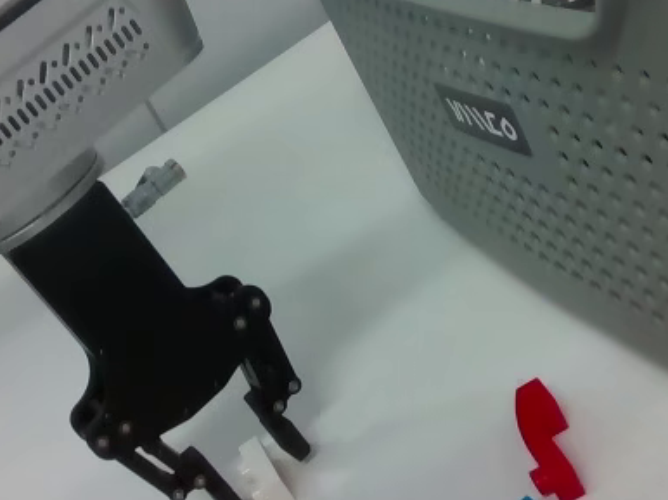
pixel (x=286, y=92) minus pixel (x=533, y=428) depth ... 370mm
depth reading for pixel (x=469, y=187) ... 445mm
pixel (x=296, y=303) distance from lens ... 538mm
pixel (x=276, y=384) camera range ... 419mm
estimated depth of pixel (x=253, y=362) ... 408mm
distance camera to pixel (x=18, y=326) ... 665mm
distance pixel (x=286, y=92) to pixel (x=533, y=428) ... 424mm
